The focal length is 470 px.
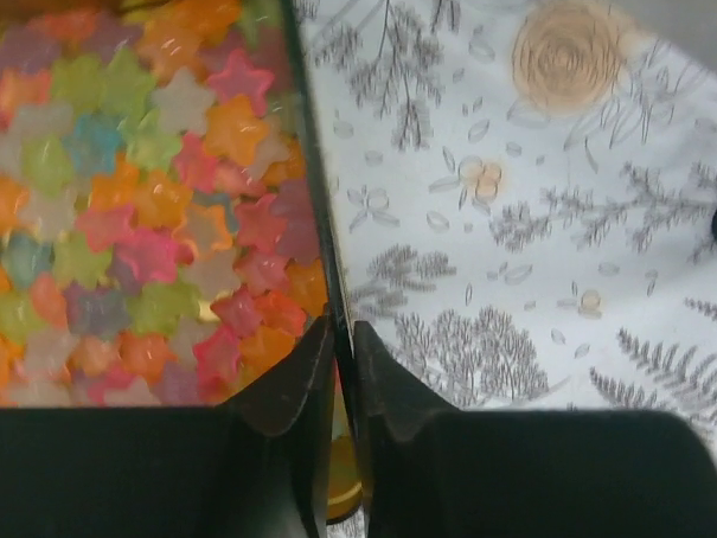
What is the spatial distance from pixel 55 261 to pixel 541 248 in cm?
18.5

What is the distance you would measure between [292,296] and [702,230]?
0.529ft

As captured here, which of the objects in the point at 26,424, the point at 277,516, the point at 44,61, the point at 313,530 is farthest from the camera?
the point at 44,61

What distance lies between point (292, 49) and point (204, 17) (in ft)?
0.101

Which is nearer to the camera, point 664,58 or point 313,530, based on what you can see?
point 313,530

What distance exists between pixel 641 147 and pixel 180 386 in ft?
0.640

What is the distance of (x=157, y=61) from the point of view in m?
0.157

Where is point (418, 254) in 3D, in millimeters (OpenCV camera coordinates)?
(23, -6, 181)

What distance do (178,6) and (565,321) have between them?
0.184 meters

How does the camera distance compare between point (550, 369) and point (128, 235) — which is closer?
point (128, 235)

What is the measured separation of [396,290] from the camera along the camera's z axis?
0.603 ft

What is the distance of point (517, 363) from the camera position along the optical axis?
192mm

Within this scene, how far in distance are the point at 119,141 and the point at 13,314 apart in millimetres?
79

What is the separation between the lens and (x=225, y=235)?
167 mm

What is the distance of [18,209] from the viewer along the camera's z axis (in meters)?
0.167

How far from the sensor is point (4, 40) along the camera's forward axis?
0.156m

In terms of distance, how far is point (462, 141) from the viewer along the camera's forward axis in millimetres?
173

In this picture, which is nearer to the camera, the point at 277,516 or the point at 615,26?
the point at 277,516

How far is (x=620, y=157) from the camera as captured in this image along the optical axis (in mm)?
176

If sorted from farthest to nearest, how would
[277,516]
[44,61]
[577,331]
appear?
[577,331] > [44,61] > [277,516]

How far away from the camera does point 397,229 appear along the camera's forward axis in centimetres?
17.9

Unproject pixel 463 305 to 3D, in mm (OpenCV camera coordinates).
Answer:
(42, 14, 186)

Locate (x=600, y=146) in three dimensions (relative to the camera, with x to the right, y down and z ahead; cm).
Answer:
(9.0, -4.6, 17.5)
